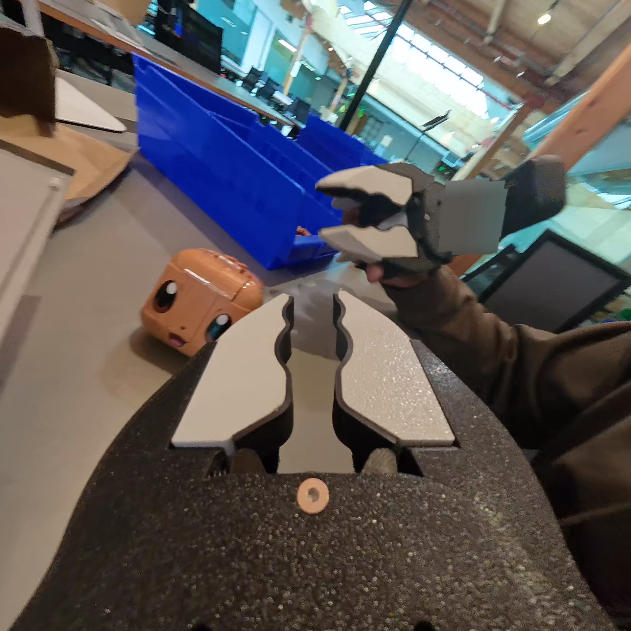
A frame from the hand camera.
[request] Give me the depth of the spot at column 241, row 260. [cm] Round it.
[reply] 30 centimetres.
[request] The spot at column 620, row 544 closer than 40 centimetres to the lens? (Y/N)
[reply] Y.
[request] Can you tell me which is farther away, the spot at column 170, row 333 or the spot at column 45, row 543?
[reply] The spot at column 170, row 333.
[request] Straight-line distance, the spot at column 204, row 619 to the spot at column 167, row 386? [cm] Round it.
[reply] 5 centimetres.
[request] What distance is there between the spot at column 45, row 543 and the spot at column 241, row 260? [cm] Round it.
[reply] 25 centimetres.
[request] What distance separates the spot at column 620, row 544 from the spot at column 170, row 333? [cm] Round it.
[reply] 35 centimetres.
[request] Less than 10 centimetres from the camera: is that where the spot at column 564, row 486 is? (Y/N)
[reply] N.
[request] Can you tell how far the spot at column 167, row 386 is from the camera? [cm] Round it.
[reply] 8 centimetres.
